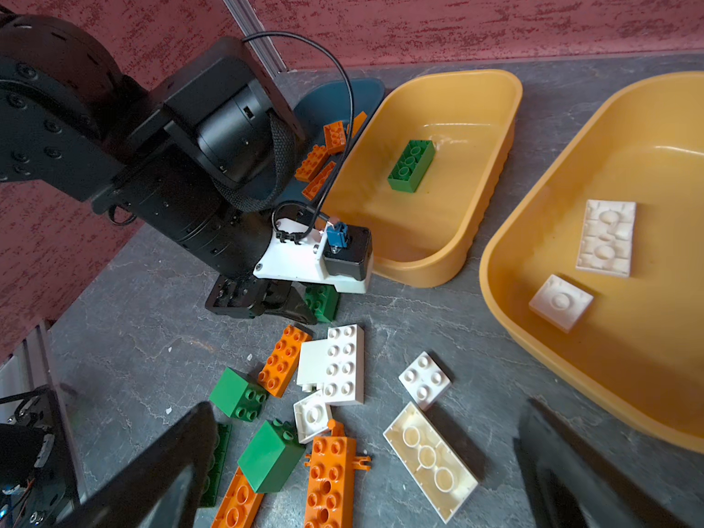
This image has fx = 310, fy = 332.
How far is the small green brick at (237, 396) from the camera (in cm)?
30.4
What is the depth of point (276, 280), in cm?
26.1
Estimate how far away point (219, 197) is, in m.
0.23
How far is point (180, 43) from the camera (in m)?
0.66
